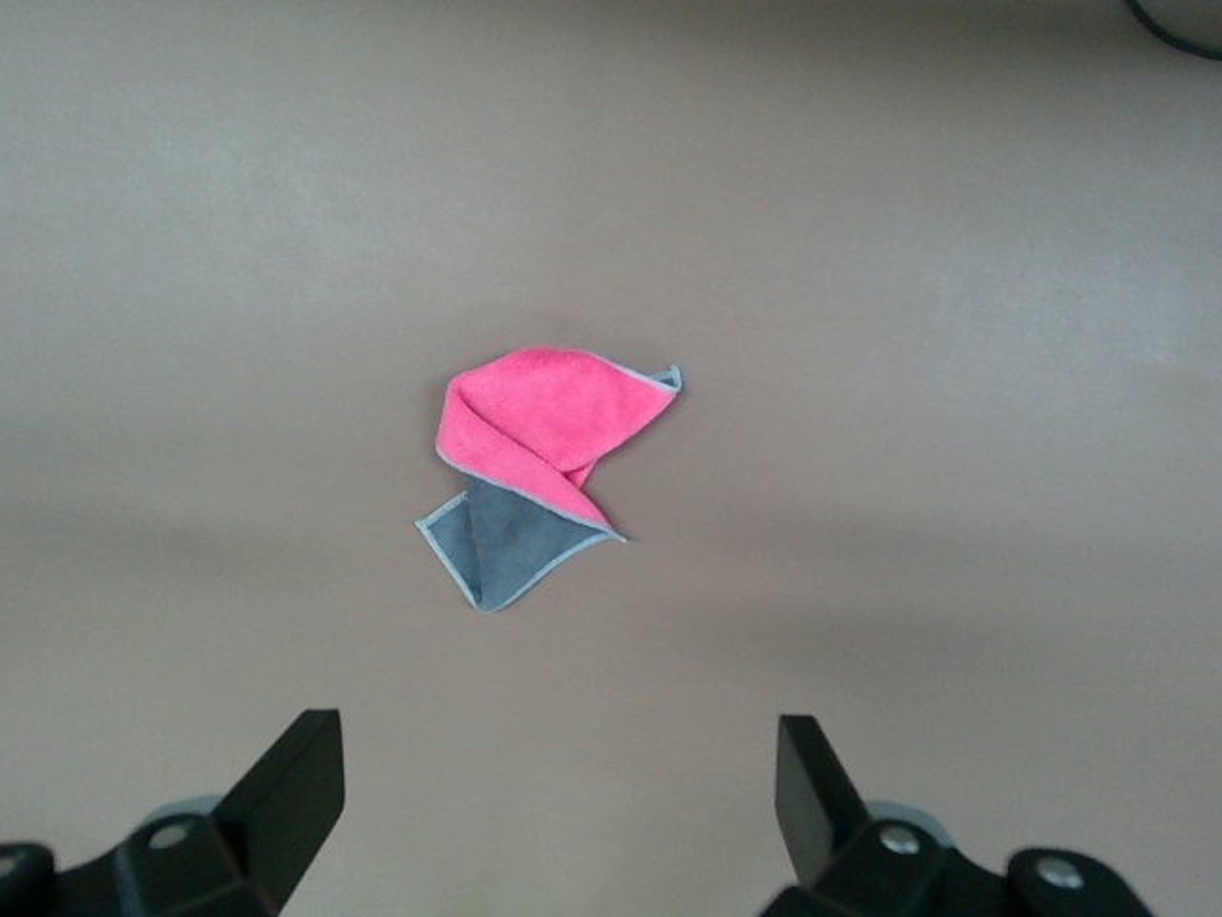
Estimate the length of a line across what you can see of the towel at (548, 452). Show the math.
Actual size ≈ 20.3 cm
Endpoints: (516, 598), (572, 350)
Size in the image = √((572 - 516)² + (598 - 350)²) = 254 px
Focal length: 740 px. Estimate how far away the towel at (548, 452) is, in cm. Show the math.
Depth = focal length · actual size / size in the image = 740 · 20.3 / 254 = 59.1 cm
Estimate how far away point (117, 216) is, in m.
0.54
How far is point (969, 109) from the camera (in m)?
0.54
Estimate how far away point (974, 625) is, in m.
0.61
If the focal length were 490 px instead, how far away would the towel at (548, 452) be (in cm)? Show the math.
Depth = focal length · actual size / size in the image = 490 · 20.3 / 254 = 39.2 cm
